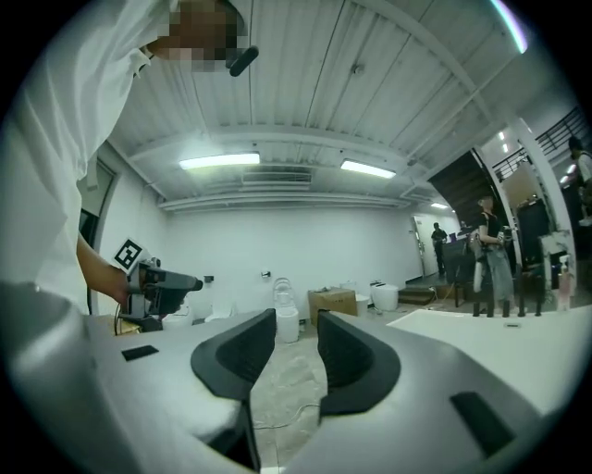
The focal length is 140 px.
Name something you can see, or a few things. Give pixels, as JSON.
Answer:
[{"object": "thin cable", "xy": [277, 426]}]

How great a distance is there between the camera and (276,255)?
281.8cm

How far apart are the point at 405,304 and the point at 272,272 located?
3.043 metres

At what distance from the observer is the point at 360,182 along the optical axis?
2.973 m

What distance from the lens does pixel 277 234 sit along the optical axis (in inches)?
115.08

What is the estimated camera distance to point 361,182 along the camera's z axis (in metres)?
2.957

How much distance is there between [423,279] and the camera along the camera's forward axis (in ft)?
10.489

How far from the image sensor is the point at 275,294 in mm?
2371

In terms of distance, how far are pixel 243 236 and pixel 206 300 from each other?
1496 mm

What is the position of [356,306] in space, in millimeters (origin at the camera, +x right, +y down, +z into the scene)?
(983, 1089, 2039)

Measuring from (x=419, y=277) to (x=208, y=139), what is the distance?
5.780 meters

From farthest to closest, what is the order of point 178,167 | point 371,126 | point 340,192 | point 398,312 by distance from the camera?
point 340,192 → point 398,312 → point 178,167 → point 371,126

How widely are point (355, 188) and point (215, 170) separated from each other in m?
3.093

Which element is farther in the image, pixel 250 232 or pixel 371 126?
pixel 250 232

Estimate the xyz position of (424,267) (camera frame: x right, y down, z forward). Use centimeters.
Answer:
(401.6, 85.9, 343.7)

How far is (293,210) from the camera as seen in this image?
10.224 feet

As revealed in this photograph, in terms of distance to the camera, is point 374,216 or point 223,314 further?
point 374,216

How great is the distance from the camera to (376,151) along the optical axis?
1.852m
